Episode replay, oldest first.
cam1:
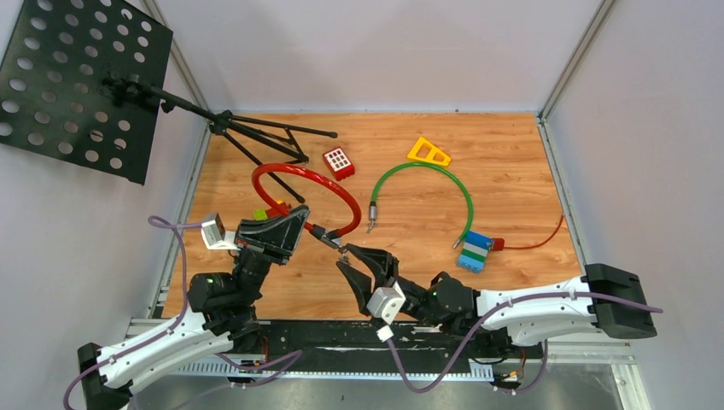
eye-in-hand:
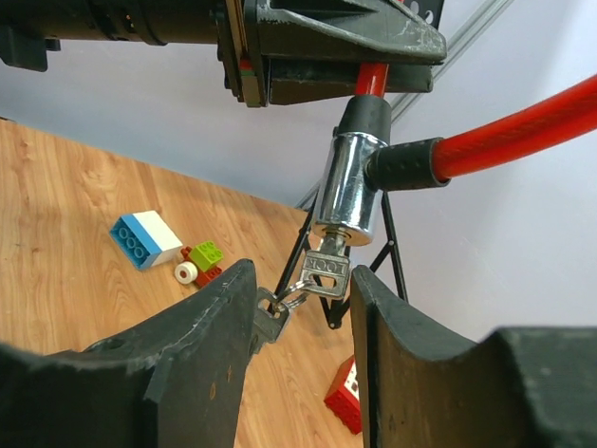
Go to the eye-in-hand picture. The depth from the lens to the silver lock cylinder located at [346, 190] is 5.8 in.
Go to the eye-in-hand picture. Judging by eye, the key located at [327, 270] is 5.7 in from the camera.
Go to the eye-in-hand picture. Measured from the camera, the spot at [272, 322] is 5.9 in away.
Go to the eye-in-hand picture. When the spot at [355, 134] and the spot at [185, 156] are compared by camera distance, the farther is the spot at [185, 156].
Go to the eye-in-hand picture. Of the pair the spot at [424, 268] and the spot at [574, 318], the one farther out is the spot at [424, 268].
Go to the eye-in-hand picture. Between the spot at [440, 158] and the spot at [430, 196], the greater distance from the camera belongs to the spot at [430, 196].
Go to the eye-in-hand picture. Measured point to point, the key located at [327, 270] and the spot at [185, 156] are 26.7 in apart.
